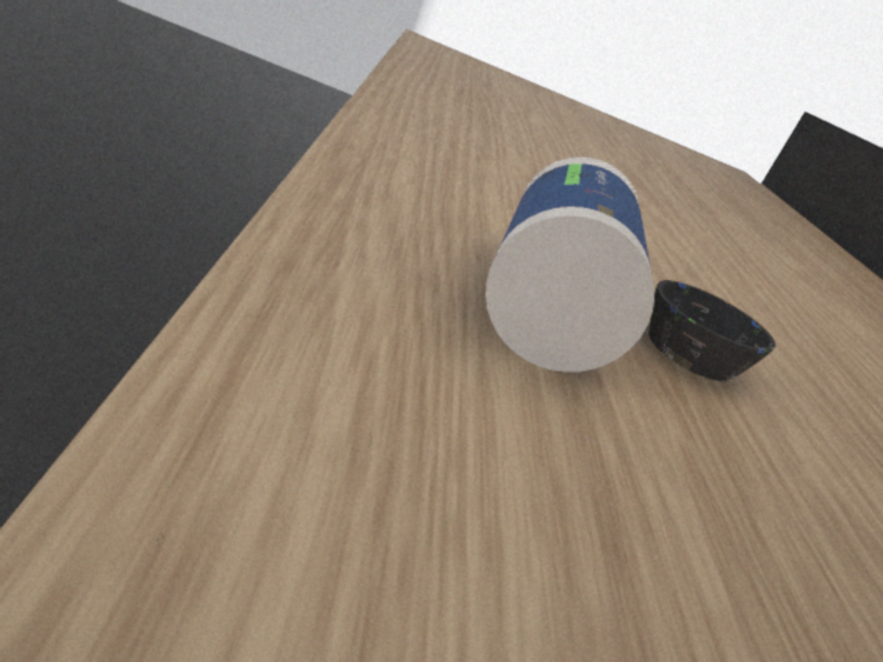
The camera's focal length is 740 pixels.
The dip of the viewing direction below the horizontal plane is 26°.
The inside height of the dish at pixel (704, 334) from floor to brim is 2.2 centimeters.
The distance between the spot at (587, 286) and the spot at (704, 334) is 9.9 centimeters.
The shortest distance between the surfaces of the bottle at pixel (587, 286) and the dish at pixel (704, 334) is 1.8 centimeters.
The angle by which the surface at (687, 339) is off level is 72°.
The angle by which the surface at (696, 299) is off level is 75°.
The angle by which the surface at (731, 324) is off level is 73°.
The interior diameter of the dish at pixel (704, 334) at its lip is 6.4 centimeters.
